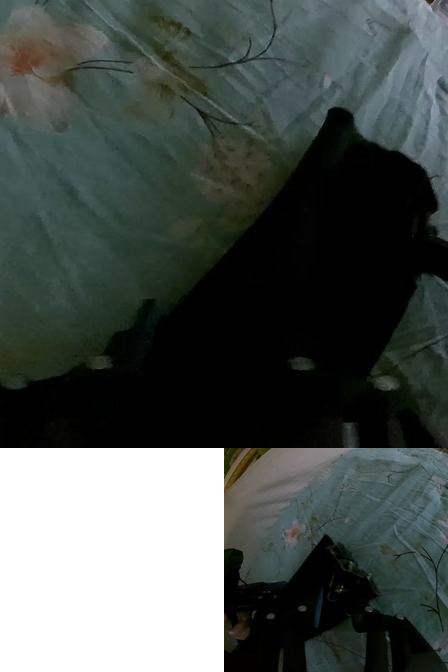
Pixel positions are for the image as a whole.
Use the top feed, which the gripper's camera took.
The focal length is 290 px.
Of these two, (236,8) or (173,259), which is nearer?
(173,259)

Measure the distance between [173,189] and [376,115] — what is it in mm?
186

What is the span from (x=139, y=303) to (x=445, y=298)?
8.30 inches

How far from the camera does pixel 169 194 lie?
6.04 inches

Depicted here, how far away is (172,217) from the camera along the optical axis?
0.494ft

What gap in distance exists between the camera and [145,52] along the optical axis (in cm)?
16.9

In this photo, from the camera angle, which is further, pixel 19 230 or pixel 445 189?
pixel 445 189

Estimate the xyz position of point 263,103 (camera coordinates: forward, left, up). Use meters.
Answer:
(0.183, -0.027, 0.081)

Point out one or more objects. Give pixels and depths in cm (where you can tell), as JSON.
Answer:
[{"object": "dark pants", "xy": [301, 270]}, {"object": "bed", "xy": [68, 199], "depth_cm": 13.6}]

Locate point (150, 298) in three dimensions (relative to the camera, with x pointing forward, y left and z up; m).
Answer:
(0.134, 0.035, -0.036)

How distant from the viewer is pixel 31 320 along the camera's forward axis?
11.8 centimetres

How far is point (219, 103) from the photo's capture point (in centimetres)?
17.5

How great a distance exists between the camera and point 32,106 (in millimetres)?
137

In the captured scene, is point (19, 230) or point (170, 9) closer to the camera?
point (19, 230)

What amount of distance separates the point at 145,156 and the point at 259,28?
151 mm

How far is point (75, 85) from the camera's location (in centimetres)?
14.9

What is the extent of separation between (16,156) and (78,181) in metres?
0.043

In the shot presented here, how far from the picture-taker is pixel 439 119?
0.249 m
